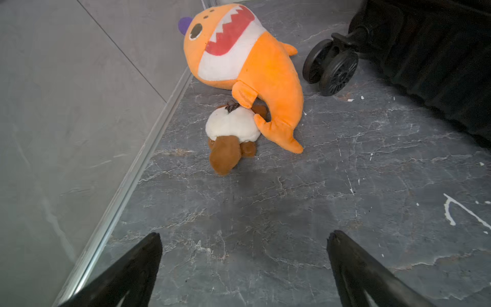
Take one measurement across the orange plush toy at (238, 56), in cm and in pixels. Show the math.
True size ≈ 18.7 cm
Edge pixels: (193, 18), (302, 111)
Apparent size = √((302 − 193)² + (111 − 18)²) = 143 px
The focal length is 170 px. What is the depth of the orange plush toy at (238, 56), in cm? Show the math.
Distance = focal length × true size / apparent size = 170 × 18.7 / 143 = 22.2 cm
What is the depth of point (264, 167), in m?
0.213
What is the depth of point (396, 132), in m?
0.192
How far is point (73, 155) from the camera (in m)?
0.251
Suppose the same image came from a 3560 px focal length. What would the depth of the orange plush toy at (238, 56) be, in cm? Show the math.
Distance = focal length × true size / apparent size = 3560 × 18.7 / 143 = 465.5 cm
